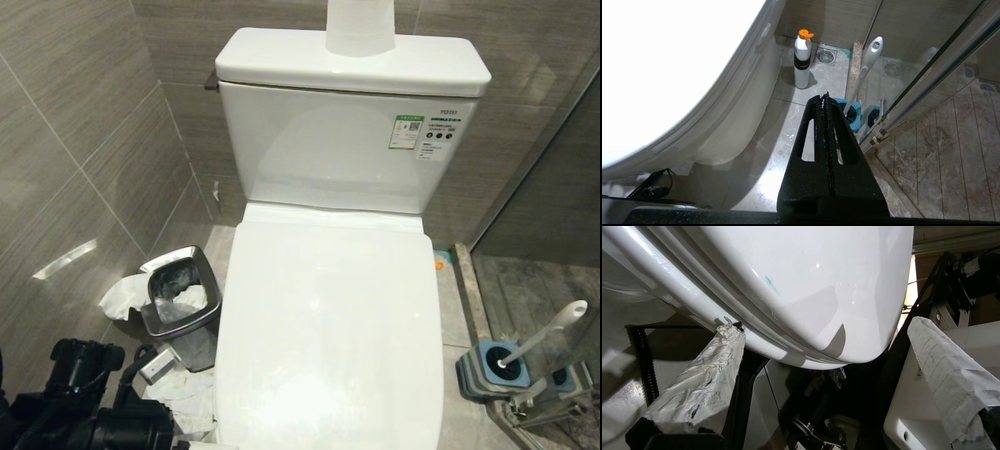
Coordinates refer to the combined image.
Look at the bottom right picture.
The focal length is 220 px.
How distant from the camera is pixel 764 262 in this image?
0.112 meters

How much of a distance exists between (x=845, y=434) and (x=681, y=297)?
355 mm

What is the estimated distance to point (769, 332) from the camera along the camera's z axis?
0.460 feet

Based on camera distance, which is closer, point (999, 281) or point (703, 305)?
point (703, 305)

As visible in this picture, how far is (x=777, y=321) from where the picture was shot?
131 mm

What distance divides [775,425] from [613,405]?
305 mm

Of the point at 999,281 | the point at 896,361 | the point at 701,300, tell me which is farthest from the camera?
the point at 999,281

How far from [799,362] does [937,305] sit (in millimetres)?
380

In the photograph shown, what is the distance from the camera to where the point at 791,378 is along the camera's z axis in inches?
16.83

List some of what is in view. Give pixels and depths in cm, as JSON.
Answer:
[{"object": "cleaner", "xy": [770, 284], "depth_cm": 11.5}, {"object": "toilet bowl", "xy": [800, 281], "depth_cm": 13.2}]

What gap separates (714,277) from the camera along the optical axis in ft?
0.355

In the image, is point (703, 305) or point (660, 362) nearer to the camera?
point (703, 305)

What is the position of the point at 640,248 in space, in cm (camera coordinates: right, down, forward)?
(-6.8, -3.8, 9.4)

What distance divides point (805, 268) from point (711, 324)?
6.6 centimetres

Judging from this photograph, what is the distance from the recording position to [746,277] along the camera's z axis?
10.8 centimetres

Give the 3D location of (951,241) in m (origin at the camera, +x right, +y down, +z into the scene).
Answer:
(0.747, -0.481, 1.046)

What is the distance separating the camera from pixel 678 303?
11.8 cm

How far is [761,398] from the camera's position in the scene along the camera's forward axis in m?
0.371
